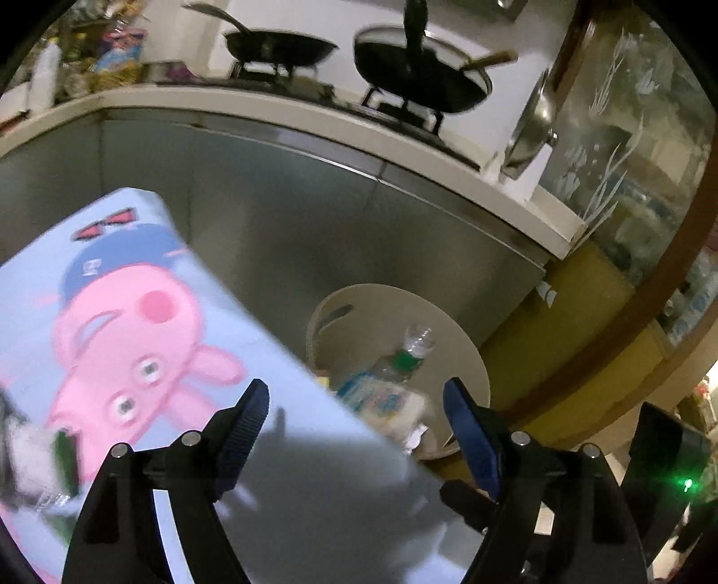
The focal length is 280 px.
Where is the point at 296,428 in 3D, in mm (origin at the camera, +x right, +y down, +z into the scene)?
(-37, 77, 162)

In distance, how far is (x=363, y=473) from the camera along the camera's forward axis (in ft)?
0.514

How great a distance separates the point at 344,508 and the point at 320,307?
0.189 m

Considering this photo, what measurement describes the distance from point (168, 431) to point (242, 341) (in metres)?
0.086

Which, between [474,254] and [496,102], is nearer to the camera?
[474,254]

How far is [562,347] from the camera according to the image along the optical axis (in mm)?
372

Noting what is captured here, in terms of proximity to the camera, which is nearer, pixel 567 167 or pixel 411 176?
pixel 411 176

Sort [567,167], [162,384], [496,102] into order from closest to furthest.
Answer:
[162,384] < [567,167] < [496,102]

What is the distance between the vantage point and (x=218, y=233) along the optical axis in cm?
53.4

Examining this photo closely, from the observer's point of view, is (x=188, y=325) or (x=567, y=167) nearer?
(x=188, y=325)

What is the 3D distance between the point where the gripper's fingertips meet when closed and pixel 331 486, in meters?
0.078

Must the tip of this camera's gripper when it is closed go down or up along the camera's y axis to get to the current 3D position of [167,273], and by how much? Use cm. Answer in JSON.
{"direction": "up", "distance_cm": 6.4}

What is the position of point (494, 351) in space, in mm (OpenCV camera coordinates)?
(323, 100, 574)

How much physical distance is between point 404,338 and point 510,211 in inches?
11.17

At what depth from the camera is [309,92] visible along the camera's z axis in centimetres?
44.8

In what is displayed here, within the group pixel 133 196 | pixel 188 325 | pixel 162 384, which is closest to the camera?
pixel 162 384

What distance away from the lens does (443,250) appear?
1.541 ft

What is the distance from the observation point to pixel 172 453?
61 mm

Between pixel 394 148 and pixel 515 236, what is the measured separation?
0.850ft

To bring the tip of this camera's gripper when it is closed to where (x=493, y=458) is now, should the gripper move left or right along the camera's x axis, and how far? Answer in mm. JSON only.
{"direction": "right", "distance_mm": 43}

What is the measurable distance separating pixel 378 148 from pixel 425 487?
16.91 inches

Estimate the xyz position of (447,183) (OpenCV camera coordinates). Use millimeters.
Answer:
(146, -196, 385)

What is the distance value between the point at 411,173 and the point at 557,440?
510 mm

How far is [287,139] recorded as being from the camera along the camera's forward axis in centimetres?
39.0

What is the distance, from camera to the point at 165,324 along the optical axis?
0.170m

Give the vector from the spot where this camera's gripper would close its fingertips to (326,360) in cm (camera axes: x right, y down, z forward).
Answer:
(-3.5, 3.2, 21.8)

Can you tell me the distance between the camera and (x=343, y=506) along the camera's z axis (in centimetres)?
13.9
